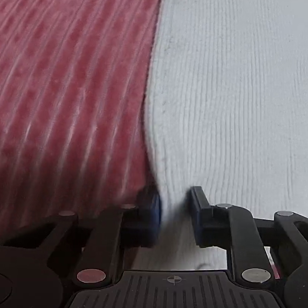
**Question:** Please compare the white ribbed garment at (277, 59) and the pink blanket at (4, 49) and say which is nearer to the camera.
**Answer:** pink blanket

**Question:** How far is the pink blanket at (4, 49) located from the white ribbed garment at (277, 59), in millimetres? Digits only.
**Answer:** 192

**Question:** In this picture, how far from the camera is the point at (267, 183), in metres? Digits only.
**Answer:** 0.175

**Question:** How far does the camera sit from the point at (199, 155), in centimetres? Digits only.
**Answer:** 16.6

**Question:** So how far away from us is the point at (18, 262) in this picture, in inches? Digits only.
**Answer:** 2.6

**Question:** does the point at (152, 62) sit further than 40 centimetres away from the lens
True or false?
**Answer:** false

